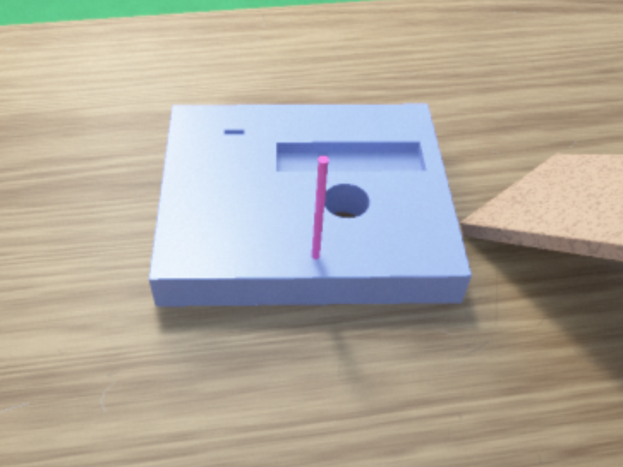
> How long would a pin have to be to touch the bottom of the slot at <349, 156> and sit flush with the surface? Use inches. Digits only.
0.3
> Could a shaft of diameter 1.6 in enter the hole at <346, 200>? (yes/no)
No.
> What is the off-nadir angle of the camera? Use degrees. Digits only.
39
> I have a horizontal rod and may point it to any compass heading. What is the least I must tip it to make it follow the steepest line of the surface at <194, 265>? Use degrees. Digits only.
0
